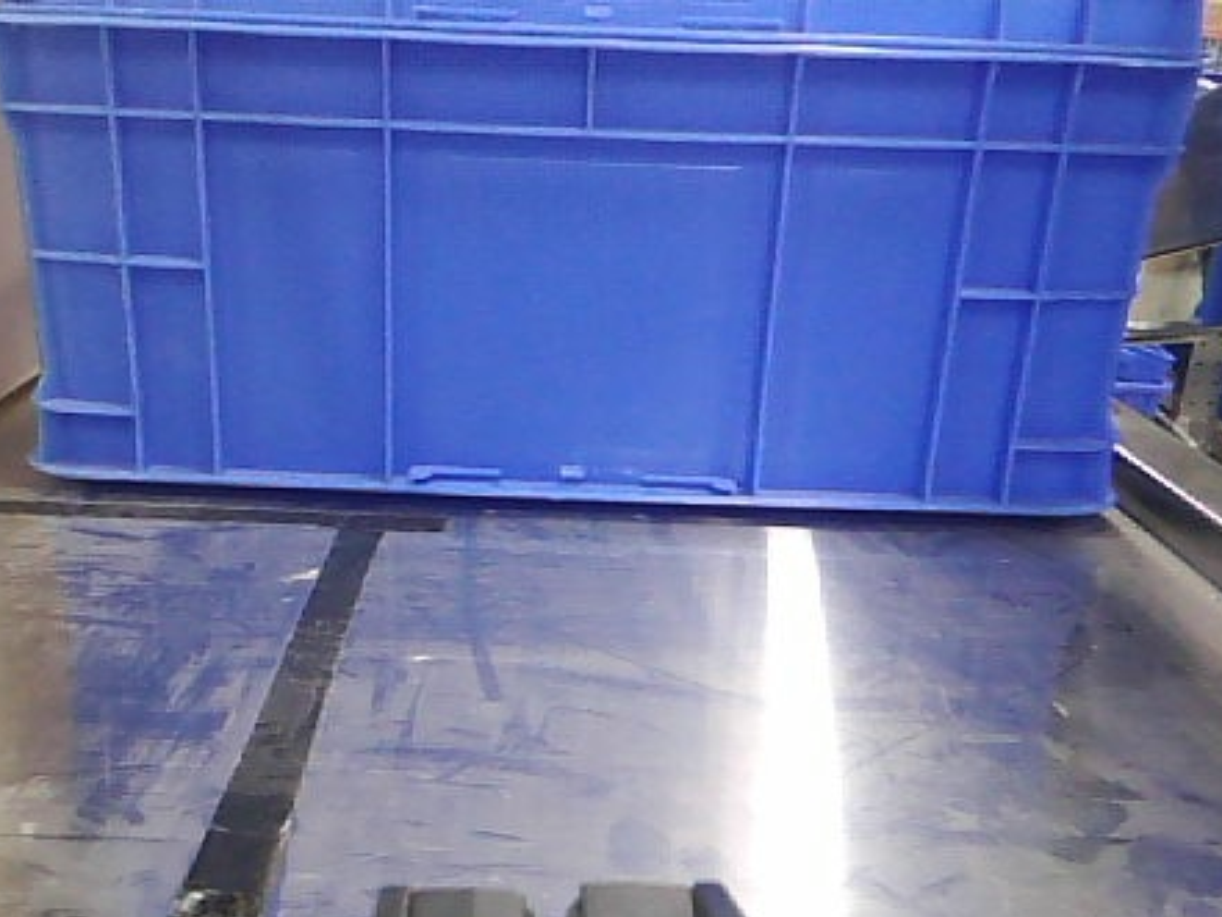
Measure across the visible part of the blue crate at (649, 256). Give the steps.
Real size ≈ 38.9 cm
Opposite edges: (34, 256), (1137, 256)
Size in pixels = 1137 - 34 = 1103 px
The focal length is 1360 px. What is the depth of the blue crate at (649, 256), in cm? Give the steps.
Depth = focal length · real size / size in pixels = 1360 · 38.9 / 1103 = 48.0 cm
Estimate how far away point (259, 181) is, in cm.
48.0
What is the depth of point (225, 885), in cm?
28.8
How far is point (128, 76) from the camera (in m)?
0.47
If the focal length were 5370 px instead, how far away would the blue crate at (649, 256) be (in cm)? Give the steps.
Depth = focal length · real size / size in pixels = 5370 · 38.9 / 1103 = 189.4 cm
